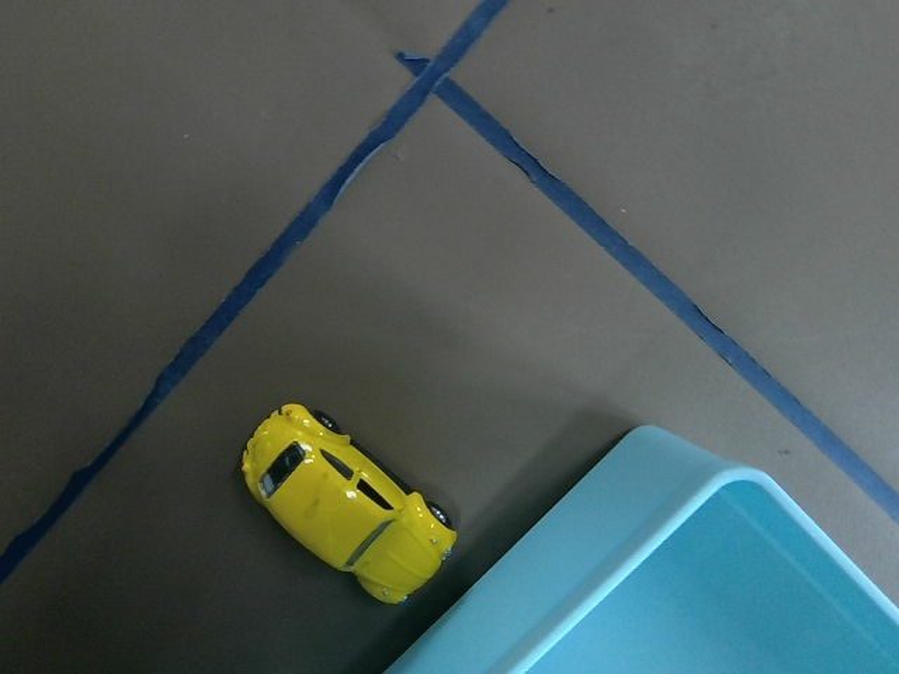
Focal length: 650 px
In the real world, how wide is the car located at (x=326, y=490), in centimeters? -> about 4.8 centimeters
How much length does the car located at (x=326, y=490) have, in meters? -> about 0.104 meters
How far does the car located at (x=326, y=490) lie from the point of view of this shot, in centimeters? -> about 27.4 centimeters
